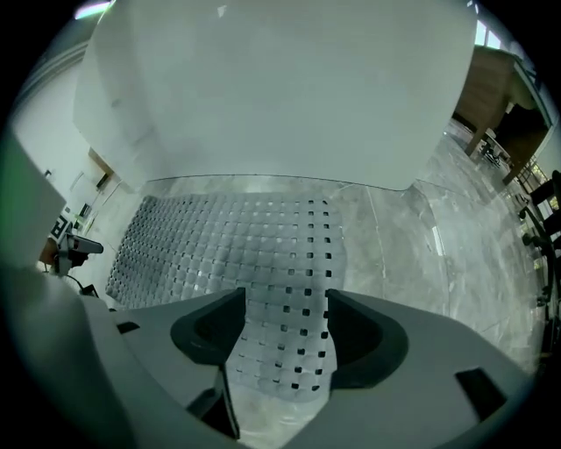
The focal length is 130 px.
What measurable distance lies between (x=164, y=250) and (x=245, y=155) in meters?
0.298

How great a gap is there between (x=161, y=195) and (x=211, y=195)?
0.871 ft

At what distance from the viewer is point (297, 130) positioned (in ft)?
0.682

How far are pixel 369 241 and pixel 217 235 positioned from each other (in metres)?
0.289

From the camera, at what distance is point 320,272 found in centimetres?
19.5

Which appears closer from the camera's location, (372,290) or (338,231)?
(372,290)

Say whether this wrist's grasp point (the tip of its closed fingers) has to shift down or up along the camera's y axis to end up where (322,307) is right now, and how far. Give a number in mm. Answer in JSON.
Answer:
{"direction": "down", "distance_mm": 65}

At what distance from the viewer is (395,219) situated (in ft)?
0.723

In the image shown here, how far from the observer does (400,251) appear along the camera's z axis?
0.626 feet

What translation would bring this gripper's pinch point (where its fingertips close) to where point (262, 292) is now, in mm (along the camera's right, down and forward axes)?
(-24, 51, 83)

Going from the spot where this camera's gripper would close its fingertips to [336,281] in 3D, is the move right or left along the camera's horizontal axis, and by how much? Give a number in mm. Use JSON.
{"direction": "right", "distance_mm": 89}

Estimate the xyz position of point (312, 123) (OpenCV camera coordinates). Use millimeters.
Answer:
(51, -175, 191)

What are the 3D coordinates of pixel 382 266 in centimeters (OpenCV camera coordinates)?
(16.8, 6.9, 18.6)

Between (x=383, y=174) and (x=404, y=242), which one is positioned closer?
(x=404, y=242)

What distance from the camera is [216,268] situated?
21.7 cm

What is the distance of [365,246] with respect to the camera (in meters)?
0.206

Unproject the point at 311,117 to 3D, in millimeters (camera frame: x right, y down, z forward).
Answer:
(49, -180, 183)

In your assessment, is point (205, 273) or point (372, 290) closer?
point (372, 290)

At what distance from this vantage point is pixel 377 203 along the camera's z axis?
24.3 cm

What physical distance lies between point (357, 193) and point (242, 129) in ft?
0.901

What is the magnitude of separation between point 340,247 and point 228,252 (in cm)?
19.9

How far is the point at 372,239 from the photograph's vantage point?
20.9 cm

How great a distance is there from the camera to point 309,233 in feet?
0.750

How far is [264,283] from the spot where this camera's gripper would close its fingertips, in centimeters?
10.0

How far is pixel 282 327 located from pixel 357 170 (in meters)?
0.317
